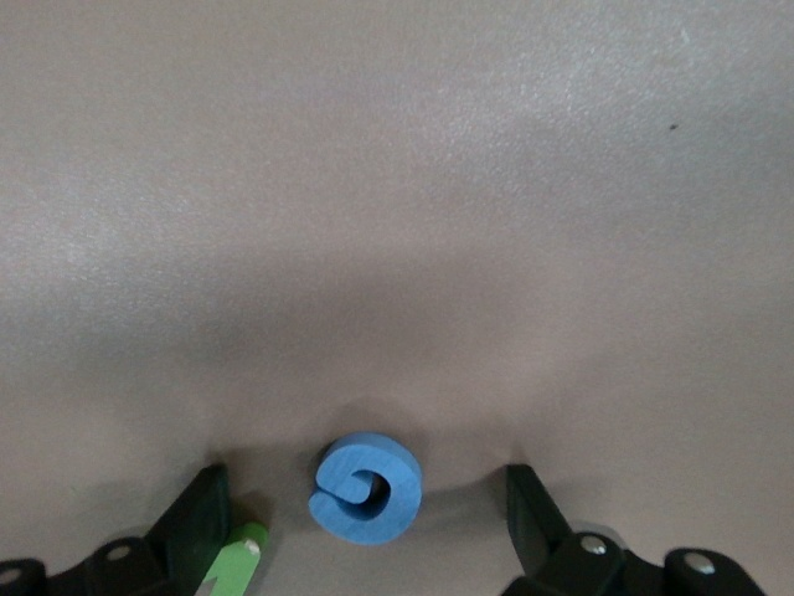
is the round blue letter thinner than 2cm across no
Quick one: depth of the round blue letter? Looks like 13.6cm.
